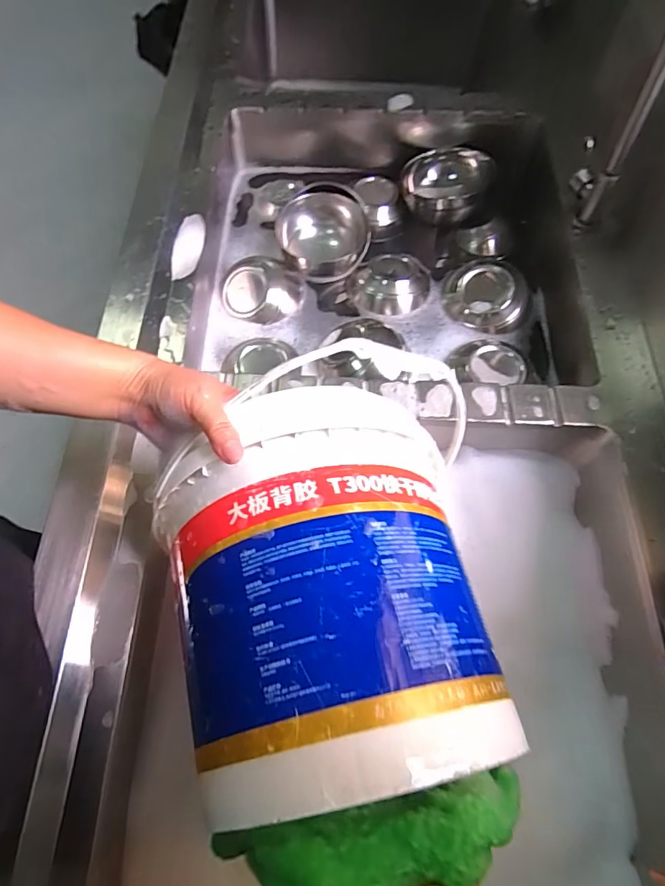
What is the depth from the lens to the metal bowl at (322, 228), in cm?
77.7
